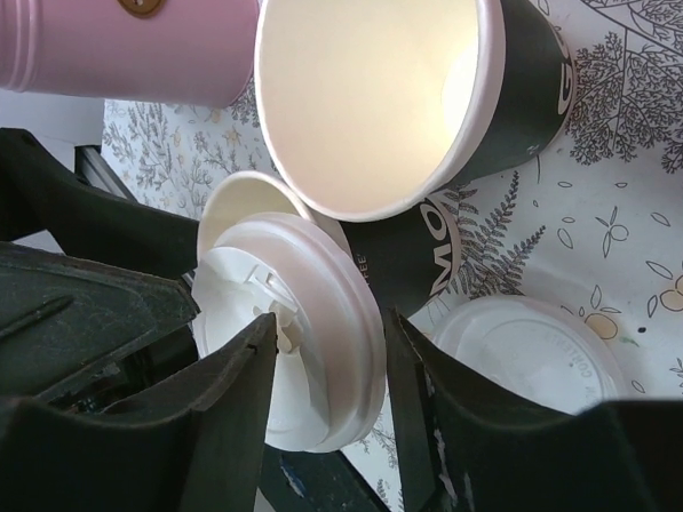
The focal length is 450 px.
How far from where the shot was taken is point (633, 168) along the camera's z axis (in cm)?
17.8

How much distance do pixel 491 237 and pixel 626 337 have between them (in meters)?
0.07

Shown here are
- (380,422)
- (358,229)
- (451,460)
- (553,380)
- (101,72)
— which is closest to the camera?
(451,460)

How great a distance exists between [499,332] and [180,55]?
25.0 cm

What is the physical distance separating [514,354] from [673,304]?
0.07 meters

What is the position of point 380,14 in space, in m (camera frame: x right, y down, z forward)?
(0.014, -0.089, 0.167)

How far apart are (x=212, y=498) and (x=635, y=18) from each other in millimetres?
208

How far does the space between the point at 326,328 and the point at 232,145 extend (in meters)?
0.26

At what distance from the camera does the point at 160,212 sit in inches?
8.68

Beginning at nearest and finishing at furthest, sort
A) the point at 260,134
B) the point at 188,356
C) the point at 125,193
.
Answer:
1. the point at 260,134
2. the point at 188,356
3. the point at 125,193

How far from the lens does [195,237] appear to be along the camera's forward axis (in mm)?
224

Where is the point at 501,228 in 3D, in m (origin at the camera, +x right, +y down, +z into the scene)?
(0.077, -0.013, 0.218)

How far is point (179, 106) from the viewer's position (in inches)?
15.77

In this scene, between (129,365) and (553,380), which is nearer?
(553,380)

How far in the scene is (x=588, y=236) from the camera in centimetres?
19.3

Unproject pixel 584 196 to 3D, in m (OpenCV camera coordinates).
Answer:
(0.103, -0.025, 0.191)

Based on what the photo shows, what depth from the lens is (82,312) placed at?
133mm

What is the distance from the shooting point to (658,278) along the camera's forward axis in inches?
7.01

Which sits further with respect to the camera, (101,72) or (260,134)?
(260,134)

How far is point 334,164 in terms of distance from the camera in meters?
0.16

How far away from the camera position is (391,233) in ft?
0.61

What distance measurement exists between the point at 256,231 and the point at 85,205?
0.12m
